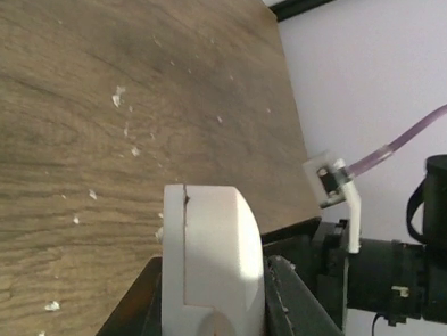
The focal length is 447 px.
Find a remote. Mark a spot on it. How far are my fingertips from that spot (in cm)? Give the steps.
Where the fingertips would meet: pixel (216, 284), depth ≈ 9.5 cm
Remote: pixel (215, 265), depth ≈ 7.3 cm
Ahead = object depth - fingertip depth = 7.3 - 9.5 = -2.2 cm
Right of the fingertips ≈ 0.0 cm
Down from the fingertips ≈ -1.1 cm
Total distance = √(ahead² + right² + down²) = √((-2.2)² + 0.0² + (-1.1)²) = 2.5 cm
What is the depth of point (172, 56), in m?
0.451
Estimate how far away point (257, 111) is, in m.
0.624
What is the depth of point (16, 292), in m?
0.230
